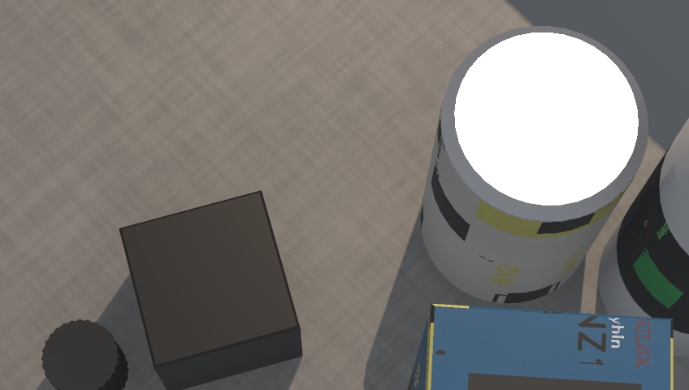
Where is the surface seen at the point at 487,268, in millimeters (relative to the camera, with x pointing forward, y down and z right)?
(544, 26, 51)

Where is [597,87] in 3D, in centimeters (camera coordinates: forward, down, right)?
(48.7, -3.4, 8.0)

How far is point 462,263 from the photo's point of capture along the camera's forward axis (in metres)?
0.556

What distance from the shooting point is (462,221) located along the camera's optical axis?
1.687 feet

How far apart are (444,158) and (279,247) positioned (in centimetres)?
12.3

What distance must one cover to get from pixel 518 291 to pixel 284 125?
11.7cm

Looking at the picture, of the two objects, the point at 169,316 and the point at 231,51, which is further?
the point at 231,51

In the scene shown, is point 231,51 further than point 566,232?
Yes

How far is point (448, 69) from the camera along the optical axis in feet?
2.032

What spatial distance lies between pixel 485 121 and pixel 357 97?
13.9 centimetres

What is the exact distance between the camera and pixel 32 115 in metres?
0.612

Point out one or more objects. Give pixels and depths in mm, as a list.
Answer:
- cap [84, 358]: 553 mm
- can [529, 161]: 480 mm

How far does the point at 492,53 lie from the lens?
0.490m

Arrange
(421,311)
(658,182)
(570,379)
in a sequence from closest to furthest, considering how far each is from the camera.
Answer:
(570,379), (658,182), (421,311)

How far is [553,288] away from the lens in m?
0.582

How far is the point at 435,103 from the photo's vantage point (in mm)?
615

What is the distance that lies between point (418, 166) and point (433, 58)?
46mm

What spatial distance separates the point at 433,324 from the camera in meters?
0.414
